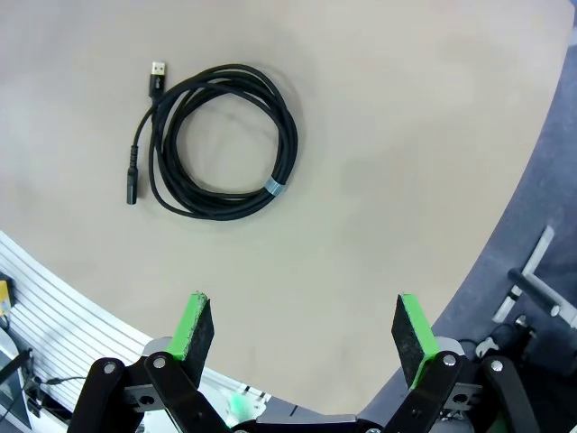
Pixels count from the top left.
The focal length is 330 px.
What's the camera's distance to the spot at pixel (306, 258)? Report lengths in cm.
roughly 30.8 cm
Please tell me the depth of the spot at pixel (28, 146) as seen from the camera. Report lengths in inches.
roughly 12.0 in
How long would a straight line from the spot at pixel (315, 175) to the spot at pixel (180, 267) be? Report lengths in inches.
roughly 6.4 in
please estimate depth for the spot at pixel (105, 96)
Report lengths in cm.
roughly 28.4 cm
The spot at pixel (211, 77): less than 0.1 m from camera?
no
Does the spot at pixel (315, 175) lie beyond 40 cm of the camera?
no
